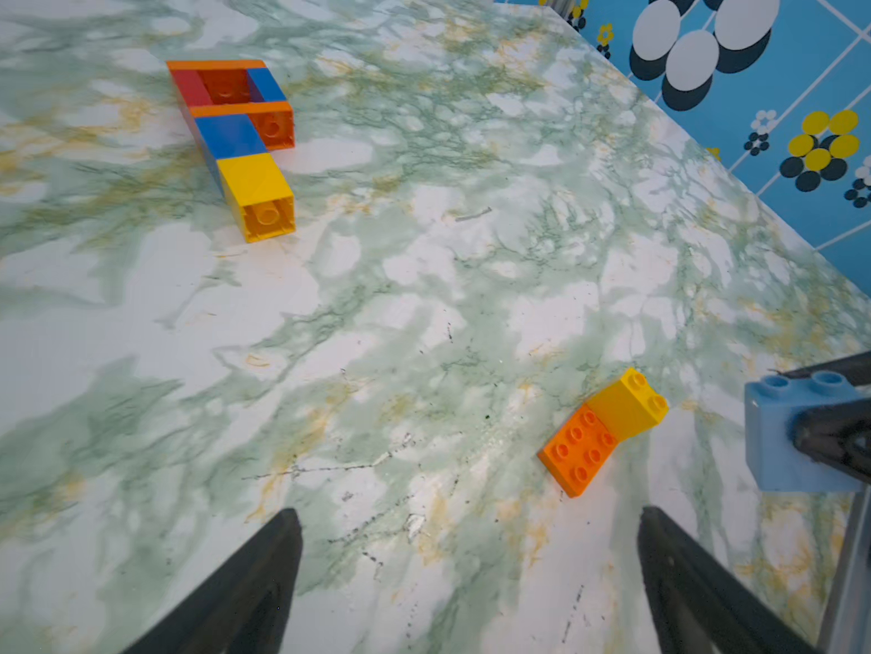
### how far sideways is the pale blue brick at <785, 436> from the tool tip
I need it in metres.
Right 0.124 metres

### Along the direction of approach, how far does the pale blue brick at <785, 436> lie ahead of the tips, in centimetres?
4.7 centimetres

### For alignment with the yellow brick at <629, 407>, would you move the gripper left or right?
Right

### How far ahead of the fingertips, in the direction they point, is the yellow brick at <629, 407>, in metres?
0.120 metres

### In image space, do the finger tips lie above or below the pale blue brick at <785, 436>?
Below

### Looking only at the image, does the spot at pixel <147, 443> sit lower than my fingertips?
No

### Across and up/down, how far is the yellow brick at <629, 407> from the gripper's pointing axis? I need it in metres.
Right 0.103 metres; down 0.064 metres

